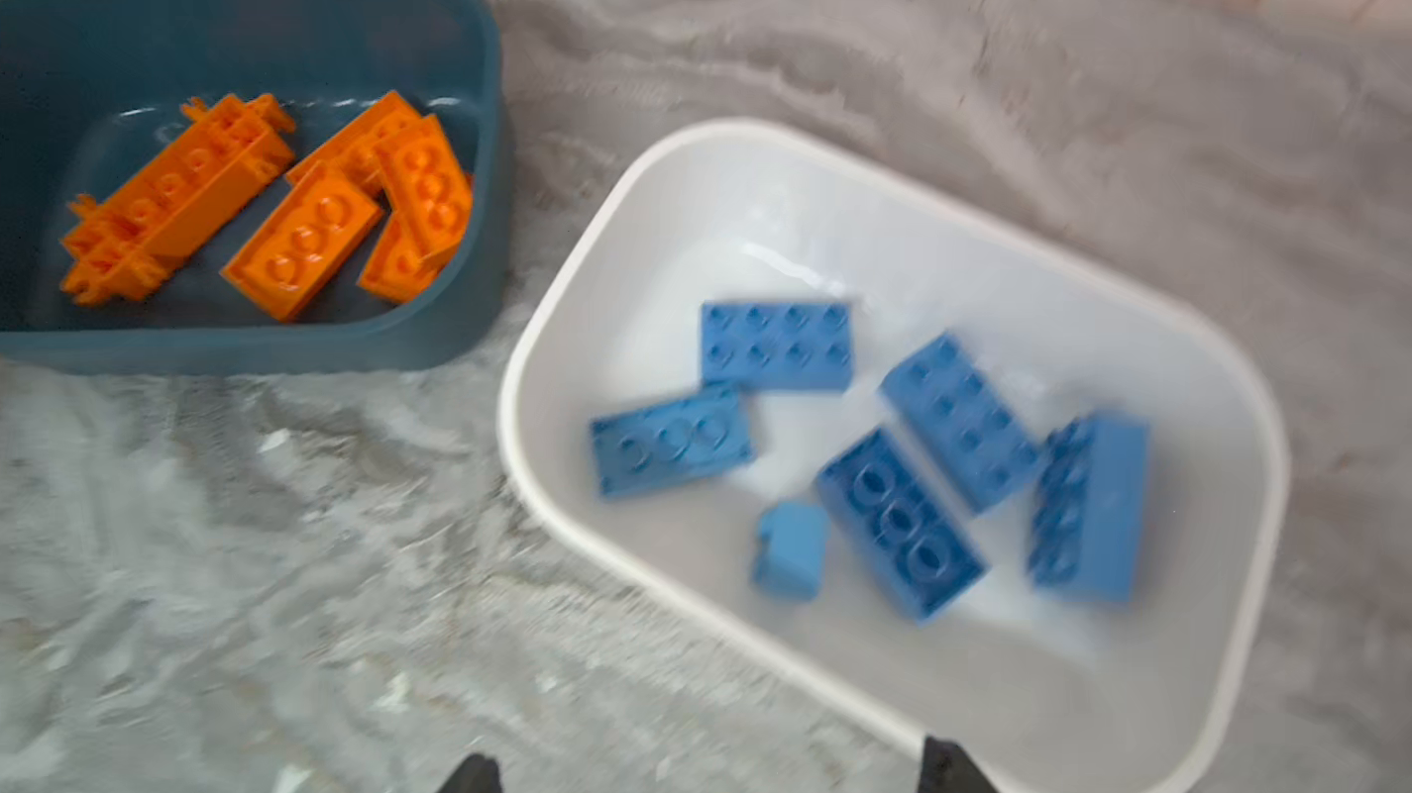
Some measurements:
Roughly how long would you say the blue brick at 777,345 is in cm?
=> 6.2 centimeters
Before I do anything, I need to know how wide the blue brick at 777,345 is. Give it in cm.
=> 3.5 centimeters
